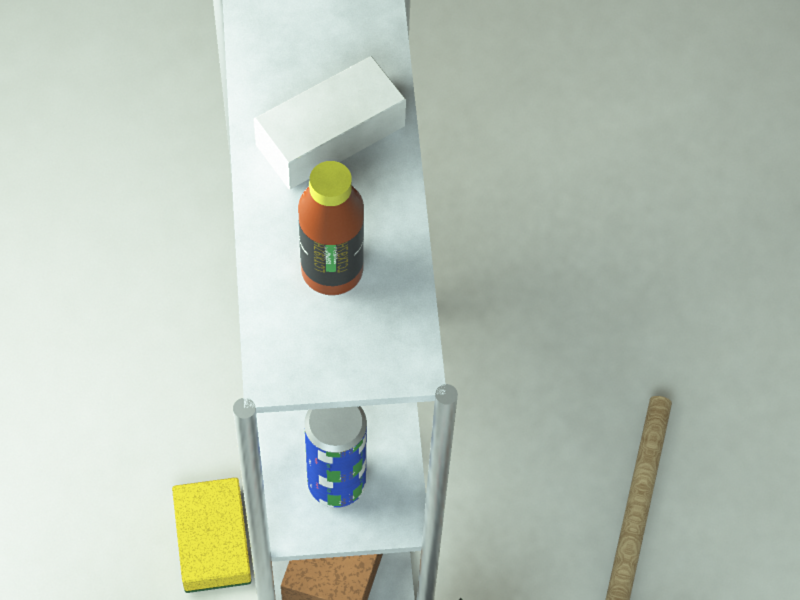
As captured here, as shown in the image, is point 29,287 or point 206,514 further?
point 29,287

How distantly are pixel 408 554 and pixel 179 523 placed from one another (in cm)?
24.5

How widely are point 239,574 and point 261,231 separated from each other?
62.1cm

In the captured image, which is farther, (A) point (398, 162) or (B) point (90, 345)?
(B) point (90, 345)

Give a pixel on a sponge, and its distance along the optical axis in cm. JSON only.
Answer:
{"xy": [211, 535], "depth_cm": 204.4}

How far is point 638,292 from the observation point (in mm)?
2231

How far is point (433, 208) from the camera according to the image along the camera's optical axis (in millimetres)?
2277

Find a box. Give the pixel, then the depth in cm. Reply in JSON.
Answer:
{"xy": [330, 121], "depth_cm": 151.1}

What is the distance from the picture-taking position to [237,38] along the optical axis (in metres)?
1.594

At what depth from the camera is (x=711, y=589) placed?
206.6cm

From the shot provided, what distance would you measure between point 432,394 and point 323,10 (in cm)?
36.1

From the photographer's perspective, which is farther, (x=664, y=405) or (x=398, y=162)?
(x=664, y=405)

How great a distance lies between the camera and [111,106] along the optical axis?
233.4 cm

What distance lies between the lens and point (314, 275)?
1.464m

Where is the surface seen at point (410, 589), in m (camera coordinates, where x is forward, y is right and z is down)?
(2.047, 0.011, 0.305)

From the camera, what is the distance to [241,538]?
80.44 inches

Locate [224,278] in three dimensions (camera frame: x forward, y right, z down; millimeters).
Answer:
(2228, -201, -25)

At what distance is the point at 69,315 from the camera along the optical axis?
2.201 metres

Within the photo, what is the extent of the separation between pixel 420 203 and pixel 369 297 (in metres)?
0.093
